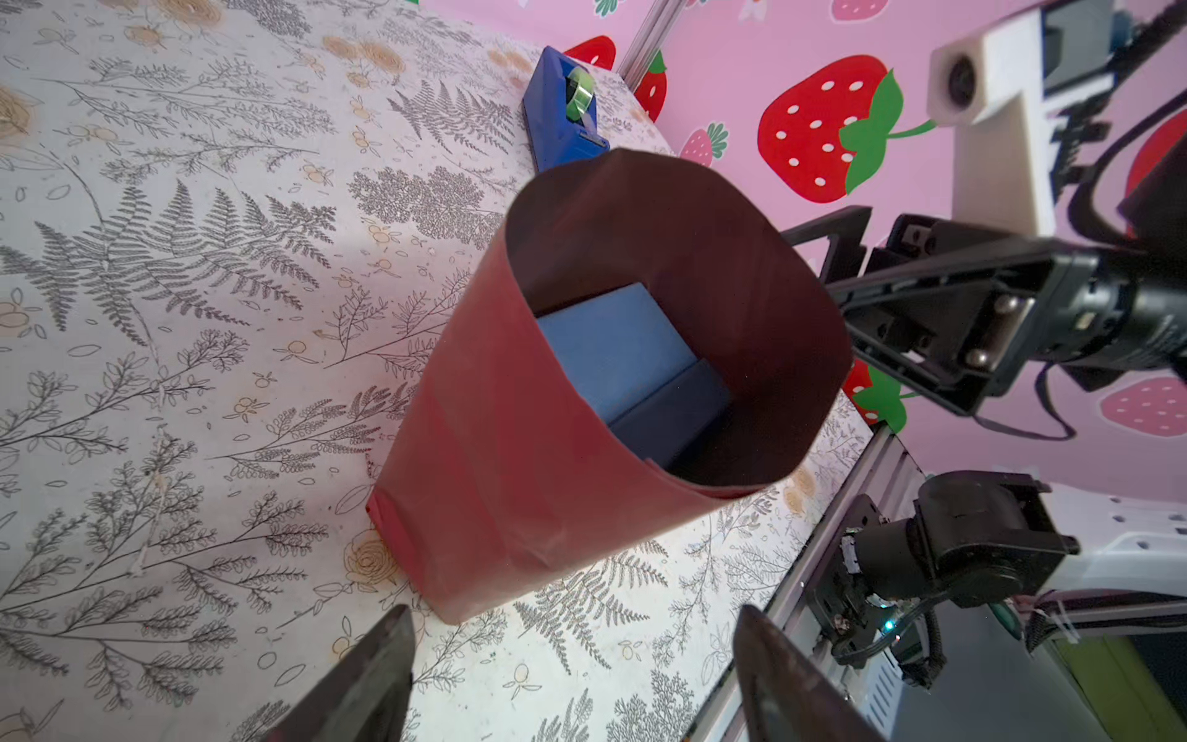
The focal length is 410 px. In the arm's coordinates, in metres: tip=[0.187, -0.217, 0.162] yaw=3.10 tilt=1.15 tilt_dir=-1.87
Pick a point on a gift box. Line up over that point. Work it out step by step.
Gift box: at (513, 493)
Spot straight below the gripper: (416, 671)
Offset right in the image ≈ -0.013 m, after correcting for the viewing angle (in raw pixels, the point is right of the landing spot)
Offset up in the image ≈ 0.030 m
Image right, in the arm's axes = (cos(yaw), sin(yaw)) = (cos(3.10), sin(3.10)) = (-0.999, 0.042)
Image up, in the arm's axes = (-sin(yaw), cos(yaw)) = (-0.042, -0.999)
Move = offset right * image right + offset up * image up = -0.013 * (-0.999, 0.042) + 0.030 * (-0.042, -0.999) = (0.012, -0.031) m
Target = tip + move = (0.187, -0.217) + (0.012, -0.031) = (0.199, -0.248) m
Distance to move = sqrt(0.012^2 + (-0.031)^2) = 0.033 m
Lined up to begin with (within 0.02 m)? 0.033 >= 0.02, so no
